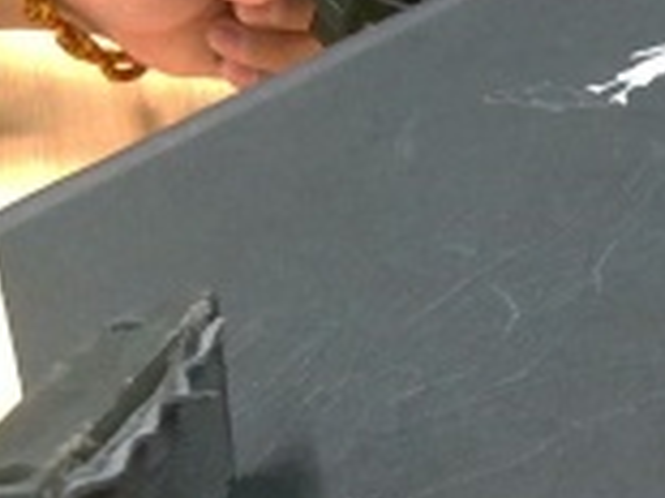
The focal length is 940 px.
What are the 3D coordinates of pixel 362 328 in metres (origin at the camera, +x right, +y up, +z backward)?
(0.005, -0.011, -0.134)

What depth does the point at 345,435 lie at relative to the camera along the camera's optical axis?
0.107 meters

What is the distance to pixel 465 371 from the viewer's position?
0.360 ft

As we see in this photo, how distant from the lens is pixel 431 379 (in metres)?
0.112

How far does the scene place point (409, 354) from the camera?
12.0 cm

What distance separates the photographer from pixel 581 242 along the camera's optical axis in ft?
0.426

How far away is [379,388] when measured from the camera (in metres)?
0.115

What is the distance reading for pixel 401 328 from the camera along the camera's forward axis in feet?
0.422

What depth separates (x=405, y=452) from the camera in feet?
0.323

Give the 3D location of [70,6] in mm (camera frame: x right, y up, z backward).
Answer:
(-88, 83, -344)

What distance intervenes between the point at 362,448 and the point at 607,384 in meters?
0.028

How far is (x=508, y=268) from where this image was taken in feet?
0.435

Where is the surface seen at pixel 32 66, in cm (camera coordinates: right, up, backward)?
(-12.4, 7.7, -42.6)
